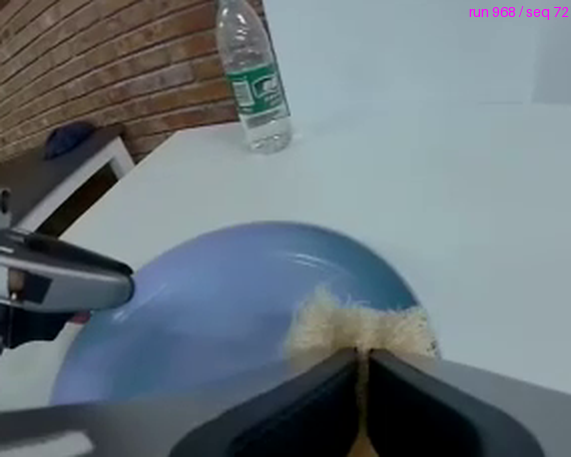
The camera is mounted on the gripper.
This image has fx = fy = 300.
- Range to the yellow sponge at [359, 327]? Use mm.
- Roughly 116 mm
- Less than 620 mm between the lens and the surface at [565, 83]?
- Yes
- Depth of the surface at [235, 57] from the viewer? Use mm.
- Roughly 345 mm
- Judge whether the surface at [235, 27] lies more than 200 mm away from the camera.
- Yes
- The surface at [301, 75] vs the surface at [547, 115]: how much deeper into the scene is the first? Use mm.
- Roughly 147 mm
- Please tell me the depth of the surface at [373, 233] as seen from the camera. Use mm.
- Roughly 253 mm
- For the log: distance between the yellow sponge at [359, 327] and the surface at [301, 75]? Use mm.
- Roughly 438 mm
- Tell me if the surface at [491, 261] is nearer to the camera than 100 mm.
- No
